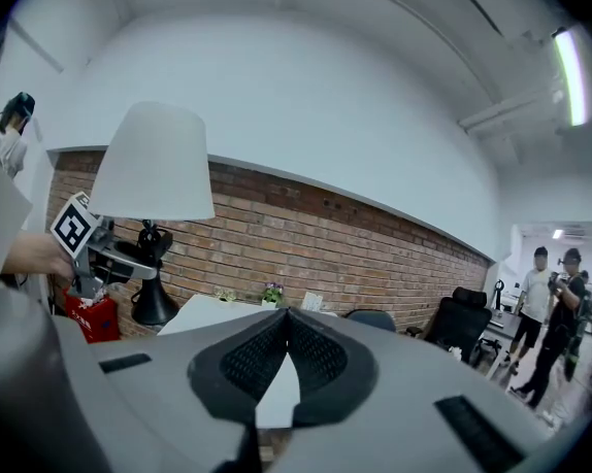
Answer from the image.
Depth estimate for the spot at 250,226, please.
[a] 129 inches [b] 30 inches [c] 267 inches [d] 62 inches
[b]

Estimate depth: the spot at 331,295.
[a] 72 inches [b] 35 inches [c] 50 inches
[b]

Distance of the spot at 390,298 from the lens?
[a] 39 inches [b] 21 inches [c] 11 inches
[a]

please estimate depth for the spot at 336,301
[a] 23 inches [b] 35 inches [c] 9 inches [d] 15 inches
[b]

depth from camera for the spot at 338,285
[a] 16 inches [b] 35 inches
[b]

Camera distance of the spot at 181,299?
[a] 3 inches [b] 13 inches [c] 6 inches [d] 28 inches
[d]

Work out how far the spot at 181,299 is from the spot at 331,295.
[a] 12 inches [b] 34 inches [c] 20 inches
[b]

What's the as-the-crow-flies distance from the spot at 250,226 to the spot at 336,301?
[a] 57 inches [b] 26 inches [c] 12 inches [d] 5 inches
[b]

